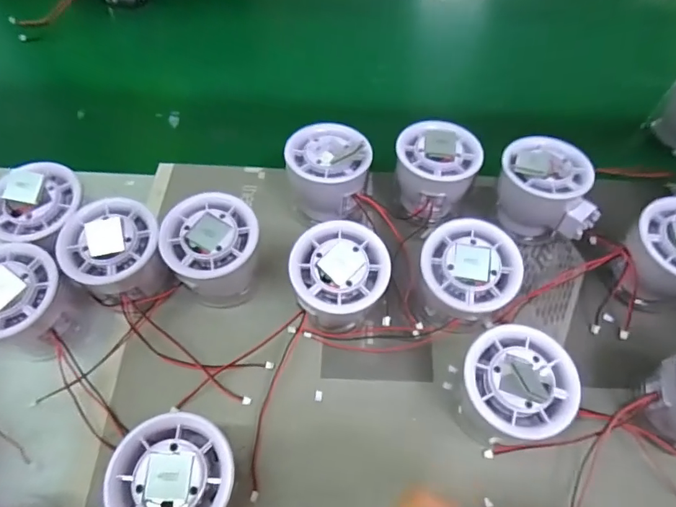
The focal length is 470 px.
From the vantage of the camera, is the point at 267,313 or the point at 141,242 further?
the point at 267,313

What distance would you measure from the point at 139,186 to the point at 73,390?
171 mm

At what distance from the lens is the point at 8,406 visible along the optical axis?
0.932 ft

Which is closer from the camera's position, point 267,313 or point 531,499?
point 531,499

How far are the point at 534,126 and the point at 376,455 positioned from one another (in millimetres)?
795

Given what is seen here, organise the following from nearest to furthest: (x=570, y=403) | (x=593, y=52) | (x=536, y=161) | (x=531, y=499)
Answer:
(x=570, y=403)
(x=531, y=499)
(x=536, y=161)
(x=593, y=52)

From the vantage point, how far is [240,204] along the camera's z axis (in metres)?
0.294

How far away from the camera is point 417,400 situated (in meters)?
0.293

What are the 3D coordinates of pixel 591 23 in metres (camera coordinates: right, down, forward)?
(0.429, -0.388, 0.799)

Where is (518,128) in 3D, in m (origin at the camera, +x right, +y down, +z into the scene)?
(0.344, -0.238, 0.901)

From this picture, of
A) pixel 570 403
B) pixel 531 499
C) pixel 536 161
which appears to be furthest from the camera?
pixel 536 161

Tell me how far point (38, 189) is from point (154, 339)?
11.6 centimetres

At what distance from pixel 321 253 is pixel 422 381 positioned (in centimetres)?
10.4

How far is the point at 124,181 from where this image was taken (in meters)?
0.375

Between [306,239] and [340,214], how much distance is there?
0.188 ft

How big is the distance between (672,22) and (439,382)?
837 millimetres

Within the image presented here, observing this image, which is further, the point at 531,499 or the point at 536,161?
the point at 536,161

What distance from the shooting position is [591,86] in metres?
0.866

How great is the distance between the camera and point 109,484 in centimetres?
22.0

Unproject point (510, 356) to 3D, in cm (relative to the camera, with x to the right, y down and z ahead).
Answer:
(9.1, 5.4, 25.0)

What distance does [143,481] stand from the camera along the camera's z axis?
220 millimetres

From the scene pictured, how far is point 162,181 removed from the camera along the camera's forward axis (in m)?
0.367

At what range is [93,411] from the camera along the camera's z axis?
11.03 inches
